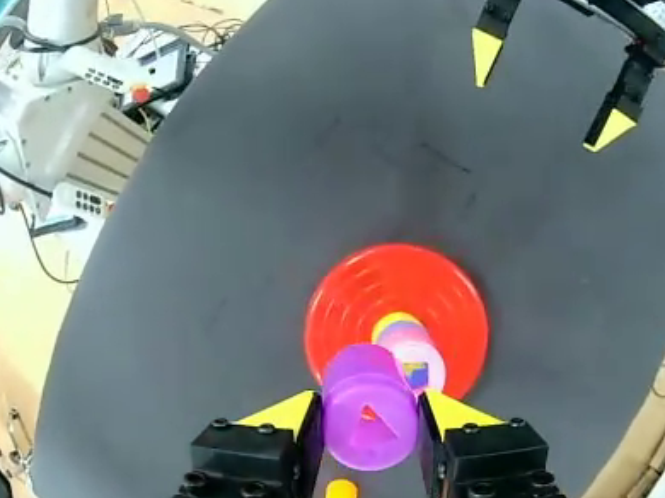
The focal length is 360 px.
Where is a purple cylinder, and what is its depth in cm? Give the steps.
Location: (370, 405)
Opposite edges: (324, 407), (415, 407)
Span in the image = 415 - 324 = 91 px
Real span ≈ 2.9 cm
Distance from the camera = focal length * real span / span in the image = 360 * 2.9 / 91 = 11.5 cm
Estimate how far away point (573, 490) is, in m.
0.328
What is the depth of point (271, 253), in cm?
33.8
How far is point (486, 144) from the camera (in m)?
0.342
